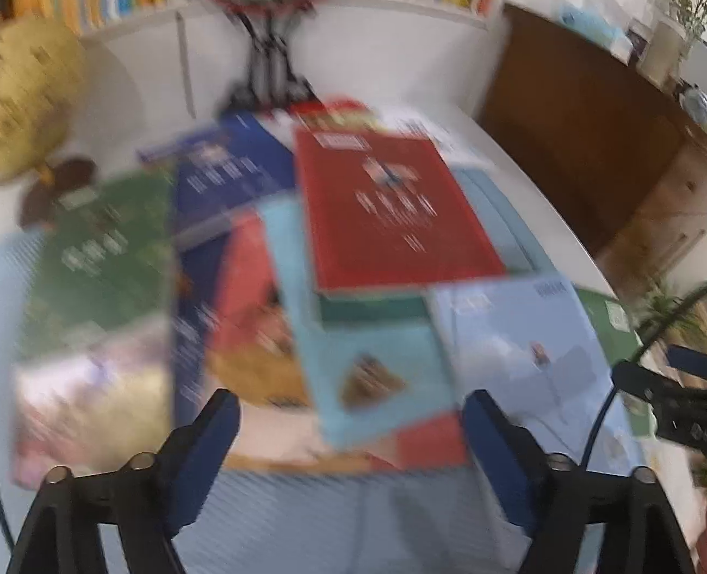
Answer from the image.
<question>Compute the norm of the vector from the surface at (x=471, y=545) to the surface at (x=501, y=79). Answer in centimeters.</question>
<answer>66.3 cm.</answer>
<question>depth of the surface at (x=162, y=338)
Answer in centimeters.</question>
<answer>20.8 cm.</answer>
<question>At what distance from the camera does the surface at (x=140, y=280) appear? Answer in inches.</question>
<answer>8.7 in.</answer>
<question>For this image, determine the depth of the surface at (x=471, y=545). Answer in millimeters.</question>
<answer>163 mm.</answer>
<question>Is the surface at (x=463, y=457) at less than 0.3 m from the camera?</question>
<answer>Yes.</answer>
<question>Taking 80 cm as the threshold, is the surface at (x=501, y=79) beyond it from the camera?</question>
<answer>No.</answer>
